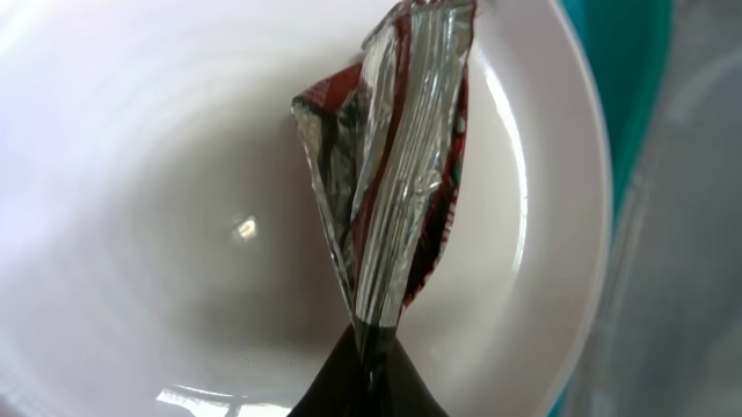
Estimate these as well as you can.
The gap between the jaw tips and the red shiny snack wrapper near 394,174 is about 5 centimetres.
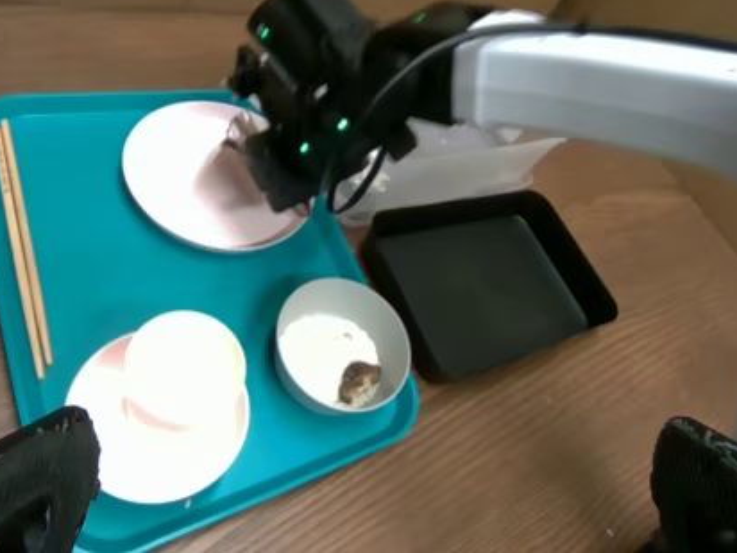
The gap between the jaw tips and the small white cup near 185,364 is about 32 centimetres.
